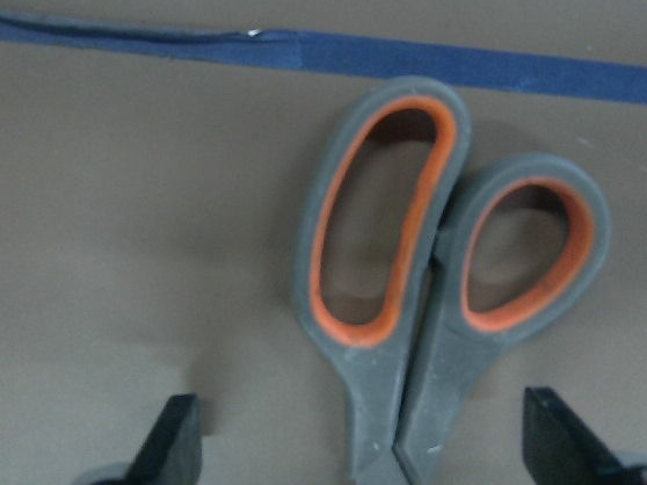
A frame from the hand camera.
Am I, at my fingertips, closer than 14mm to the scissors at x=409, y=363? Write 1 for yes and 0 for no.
0
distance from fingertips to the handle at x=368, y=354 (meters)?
Distance is 0.031m.
